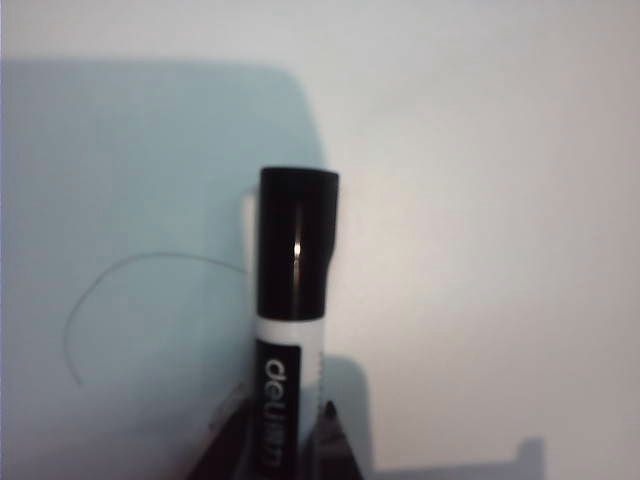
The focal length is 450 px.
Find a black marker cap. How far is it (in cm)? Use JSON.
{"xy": [298, 197], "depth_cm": 7.9}
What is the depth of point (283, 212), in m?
0.079
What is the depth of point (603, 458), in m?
0.112
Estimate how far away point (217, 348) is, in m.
0.098
